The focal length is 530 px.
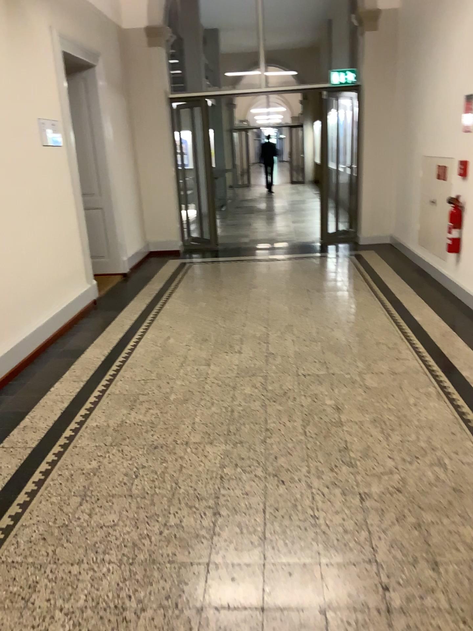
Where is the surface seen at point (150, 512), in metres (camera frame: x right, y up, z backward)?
(-0.36, -0.83, -2.20)

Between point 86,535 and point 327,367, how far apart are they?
194 cm

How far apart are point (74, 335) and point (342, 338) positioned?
2.22m

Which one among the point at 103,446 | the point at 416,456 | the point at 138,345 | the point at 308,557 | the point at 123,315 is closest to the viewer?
the point at 308,557

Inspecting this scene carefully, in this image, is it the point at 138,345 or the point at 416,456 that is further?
the point at 138,345

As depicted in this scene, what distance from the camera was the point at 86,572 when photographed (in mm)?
1907

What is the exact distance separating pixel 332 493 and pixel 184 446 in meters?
0.80

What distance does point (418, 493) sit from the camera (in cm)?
223

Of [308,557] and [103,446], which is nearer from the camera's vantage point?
[308,557]

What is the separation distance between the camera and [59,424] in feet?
9.72

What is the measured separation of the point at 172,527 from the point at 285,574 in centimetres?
50

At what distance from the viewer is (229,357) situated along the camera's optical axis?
12.4ft

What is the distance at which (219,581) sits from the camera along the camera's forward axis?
1833 mm

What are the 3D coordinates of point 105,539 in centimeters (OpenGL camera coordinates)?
(-51, -88, -206)

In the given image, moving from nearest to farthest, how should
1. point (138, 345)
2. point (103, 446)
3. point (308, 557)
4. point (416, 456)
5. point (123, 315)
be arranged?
point (308, 557) → point (416, 456) → point (103, 446) → point (138, 345) → point (123, 315)

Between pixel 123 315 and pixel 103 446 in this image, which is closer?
pixel 103 446

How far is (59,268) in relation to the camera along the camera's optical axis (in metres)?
4.57

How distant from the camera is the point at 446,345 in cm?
373

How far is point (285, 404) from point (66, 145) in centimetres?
327

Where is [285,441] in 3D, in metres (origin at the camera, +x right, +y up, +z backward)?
(0.25, -0.65, -2.68)

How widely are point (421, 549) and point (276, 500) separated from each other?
60cm

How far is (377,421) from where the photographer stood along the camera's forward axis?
281cm

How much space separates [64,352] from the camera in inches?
160
